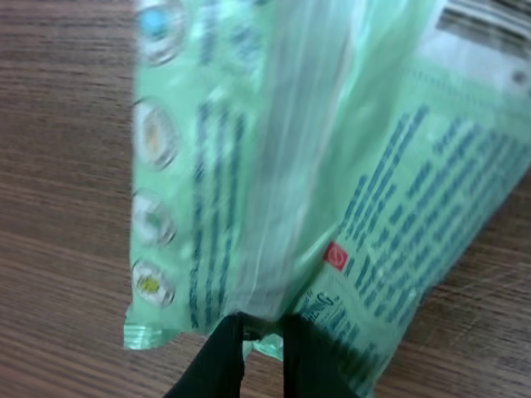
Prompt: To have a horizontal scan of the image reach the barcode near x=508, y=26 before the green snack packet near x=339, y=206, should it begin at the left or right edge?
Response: right

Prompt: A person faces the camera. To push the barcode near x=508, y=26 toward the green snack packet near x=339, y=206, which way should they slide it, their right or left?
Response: right

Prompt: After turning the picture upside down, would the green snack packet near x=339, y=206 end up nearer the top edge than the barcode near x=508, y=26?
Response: yes

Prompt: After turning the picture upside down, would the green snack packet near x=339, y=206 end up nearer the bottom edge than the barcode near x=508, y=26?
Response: no

